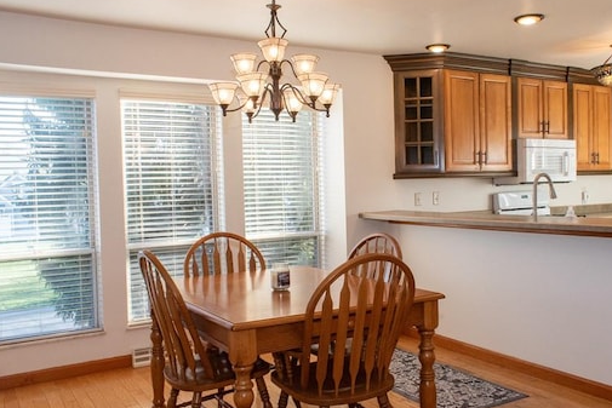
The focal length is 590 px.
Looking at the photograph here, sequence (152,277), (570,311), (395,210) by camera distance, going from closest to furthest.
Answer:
(152,277) < (570,311) < (395,210)

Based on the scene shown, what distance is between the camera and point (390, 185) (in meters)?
4.90

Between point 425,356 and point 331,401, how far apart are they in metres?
0.51

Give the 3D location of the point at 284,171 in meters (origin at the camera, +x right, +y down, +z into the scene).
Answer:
(-0.17, -0.26, 4.68)

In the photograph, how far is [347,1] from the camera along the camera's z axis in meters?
3.34

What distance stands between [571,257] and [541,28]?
1.66 meters

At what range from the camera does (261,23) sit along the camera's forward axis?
3.81 metres

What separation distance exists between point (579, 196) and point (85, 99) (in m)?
4.81

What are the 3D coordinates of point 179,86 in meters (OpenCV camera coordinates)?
(-0.90, -0.84, 4.24)

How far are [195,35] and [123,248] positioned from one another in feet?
5.07

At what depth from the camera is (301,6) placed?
343 centimetres

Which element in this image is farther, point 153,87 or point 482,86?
point 482,86

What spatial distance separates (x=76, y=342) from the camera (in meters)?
3.95

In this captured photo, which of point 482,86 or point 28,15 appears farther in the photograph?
point 482,86

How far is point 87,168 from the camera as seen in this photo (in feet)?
13.1

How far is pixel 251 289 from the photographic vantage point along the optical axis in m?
2.79

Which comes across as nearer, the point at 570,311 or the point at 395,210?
the point at 570,311

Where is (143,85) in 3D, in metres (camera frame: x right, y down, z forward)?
(-1.12, -0.82, 4.13)

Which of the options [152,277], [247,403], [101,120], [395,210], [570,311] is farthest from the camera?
[395,210]

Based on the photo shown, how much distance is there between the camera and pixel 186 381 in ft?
8.10

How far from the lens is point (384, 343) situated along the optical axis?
232 cm

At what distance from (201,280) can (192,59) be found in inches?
68.0

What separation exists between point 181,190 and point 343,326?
243 cm
